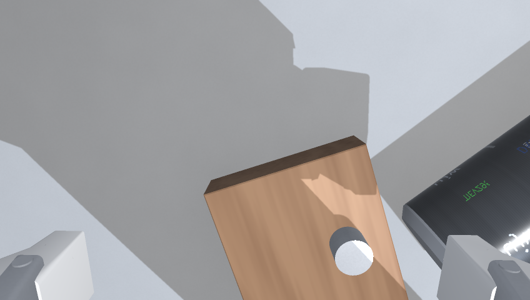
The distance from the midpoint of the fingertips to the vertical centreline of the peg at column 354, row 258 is 1.5 inches.
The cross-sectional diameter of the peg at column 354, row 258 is 0.6 inches.
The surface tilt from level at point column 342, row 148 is 89 deg.
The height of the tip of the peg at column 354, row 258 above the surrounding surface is 0.5 inches.
